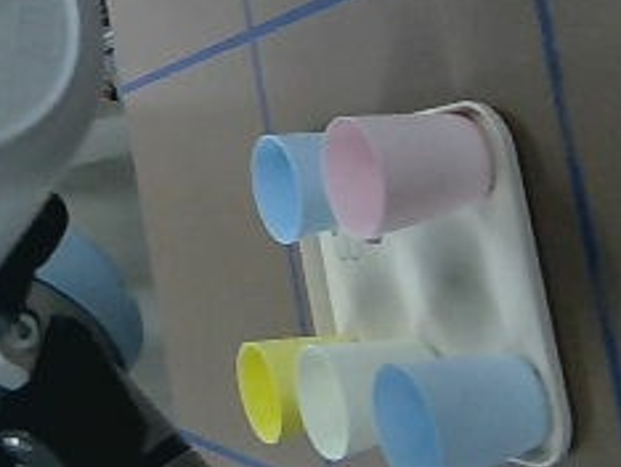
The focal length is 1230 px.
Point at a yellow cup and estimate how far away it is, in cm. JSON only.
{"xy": [264, 359], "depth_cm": 92.2}
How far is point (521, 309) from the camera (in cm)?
73.7
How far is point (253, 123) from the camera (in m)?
1.10
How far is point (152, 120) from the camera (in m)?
1.36
